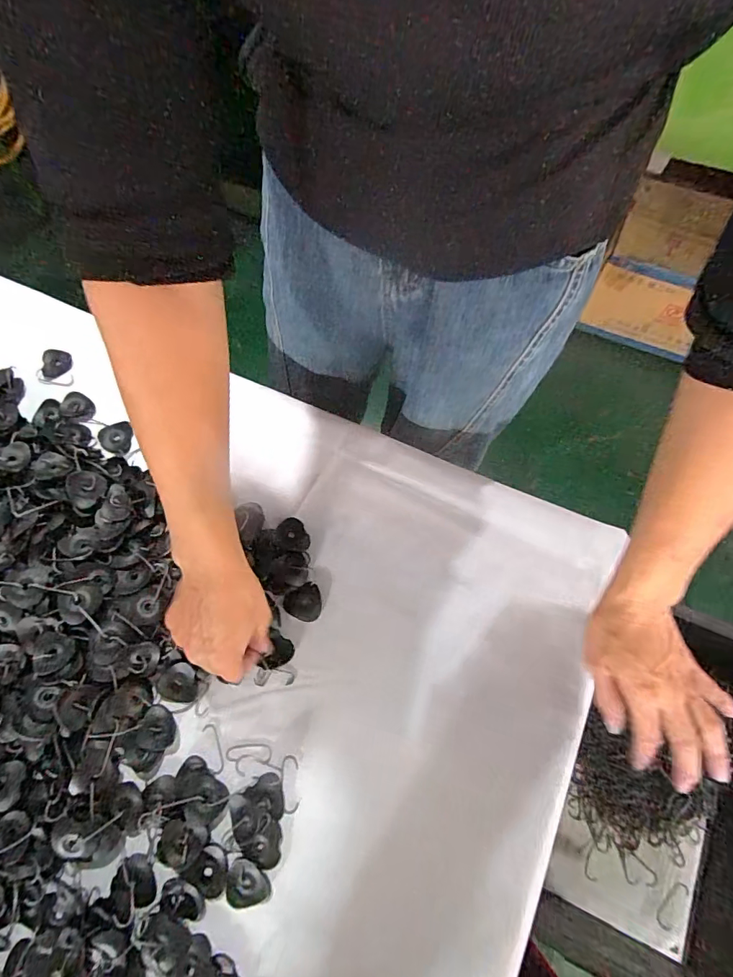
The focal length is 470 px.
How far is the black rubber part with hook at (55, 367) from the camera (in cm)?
53.3
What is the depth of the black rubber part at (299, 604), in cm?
44.0
